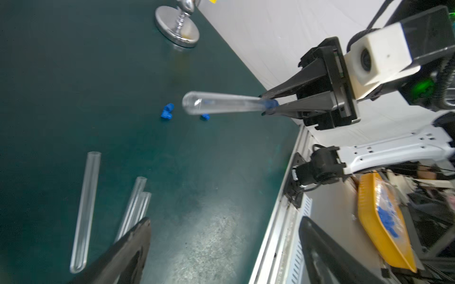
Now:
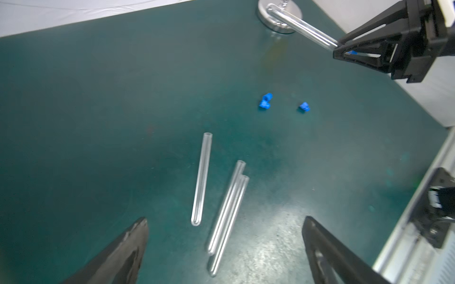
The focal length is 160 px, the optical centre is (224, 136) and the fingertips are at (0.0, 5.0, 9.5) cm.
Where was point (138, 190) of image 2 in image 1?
out of view
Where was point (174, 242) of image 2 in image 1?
out of view
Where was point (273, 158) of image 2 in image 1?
[178, 167]
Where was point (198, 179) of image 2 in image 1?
[80, 212]
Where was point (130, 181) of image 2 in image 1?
out of view
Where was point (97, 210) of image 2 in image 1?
out of view
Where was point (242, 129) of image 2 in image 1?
[141, 142]
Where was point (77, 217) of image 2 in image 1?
out of view
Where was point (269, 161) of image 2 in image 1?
[174, 171]
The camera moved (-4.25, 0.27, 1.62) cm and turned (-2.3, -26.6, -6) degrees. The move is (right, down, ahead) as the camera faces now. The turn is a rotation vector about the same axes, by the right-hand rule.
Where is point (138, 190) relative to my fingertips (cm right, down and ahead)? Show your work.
Match in image 1: out of view, so can't triangulate
Depth ≈ 26.3 cm
Right of the camera ≈ -14.2 cm
Down from the camera ≈ 8.3 cm
Offset = (right, down, depth) - fingertips = (-14.2, 8.3, 26.3) - (0.0, 5.0, 9.5) = (-14.2, 3.3, 16.8) cm
Between the fingers? no
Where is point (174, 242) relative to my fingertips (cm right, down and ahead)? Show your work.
Match in image 1: out of view, so can't triangulate
Depth ≈ 24.6 cm
Right of the camera ≈ -7.8 cm
Down from the camera ≈ 15.2 cm
Offset = (right, down, depth) - fingertips = (-7.8, 15.2, 24.6) - (0.0, 5.0, 9.5) = (-7.8, 10.2, 15.1) cm
Between the fingers? no
